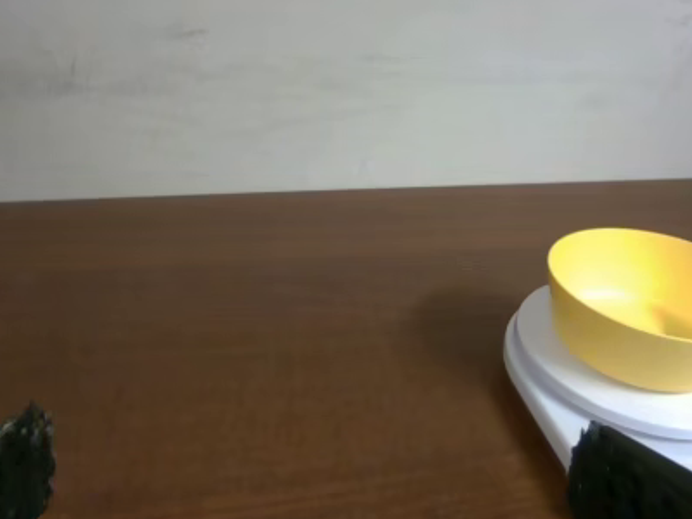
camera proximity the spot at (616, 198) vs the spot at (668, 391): The spot at (668, 391).
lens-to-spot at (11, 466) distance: 81 mm.
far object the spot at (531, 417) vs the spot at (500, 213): The spot at (500, 213).
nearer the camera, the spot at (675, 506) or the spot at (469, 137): The spot at (675, 506).
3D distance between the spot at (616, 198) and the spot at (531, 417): 400 mm.
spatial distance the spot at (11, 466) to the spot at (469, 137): 608 mm.
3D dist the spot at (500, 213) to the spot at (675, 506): 547 mm.
